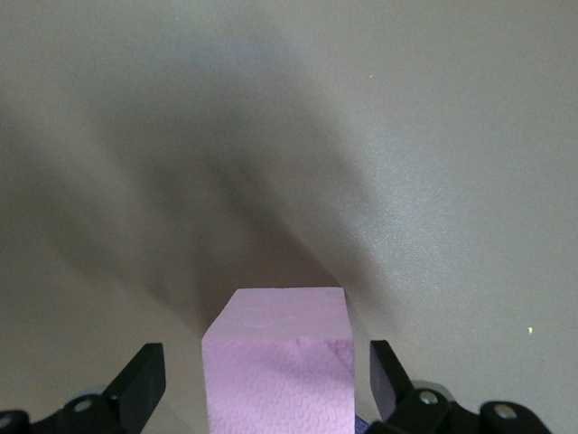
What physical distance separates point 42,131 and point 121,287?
0.310 ft

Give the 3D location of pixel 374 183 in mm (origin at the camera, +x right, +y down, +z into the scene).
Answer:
(43, -18, 182)

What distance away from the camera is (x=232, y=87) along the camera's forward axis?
0.179 m

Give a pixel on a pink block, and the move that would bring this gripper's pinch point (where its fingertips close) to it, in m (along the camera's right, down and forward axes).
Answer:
[281,366], offset (0.007, -0.003, -0.030)

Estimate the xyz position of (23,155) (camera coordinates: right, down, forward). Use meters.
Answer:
(-0.147, -0.035, 0.190)

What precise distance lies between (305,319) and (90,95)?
0.160m

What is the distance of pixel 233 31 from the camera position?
175 mm

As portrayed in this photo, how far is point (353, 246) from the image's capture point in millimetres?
187

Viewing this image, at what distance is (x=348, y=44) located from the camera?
0.567 ft

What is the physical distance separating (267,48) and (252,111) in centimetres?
3.2

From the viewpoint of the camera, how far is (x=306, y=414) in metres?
0.134

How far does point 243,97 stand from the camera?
179 millimetres

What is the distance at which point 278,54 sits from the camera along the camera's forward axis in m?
0.175

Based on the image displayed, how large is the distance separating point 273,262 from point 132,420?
0.097m

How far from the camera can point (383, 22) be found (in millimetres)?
171
